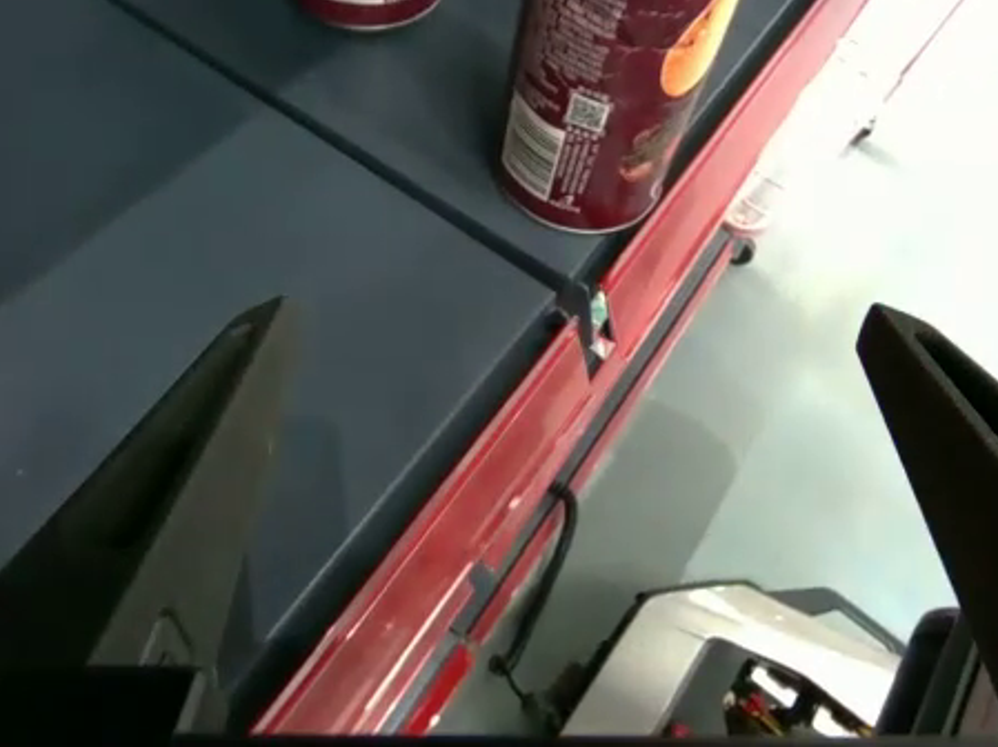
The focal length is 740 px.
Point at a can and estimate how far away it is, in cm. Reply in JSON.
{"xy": [630, 5], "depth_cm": 19.1}
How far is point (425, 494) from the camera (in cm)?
22.3
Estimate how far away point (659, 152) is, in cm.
24.6
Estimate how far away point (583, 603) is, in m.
1.125
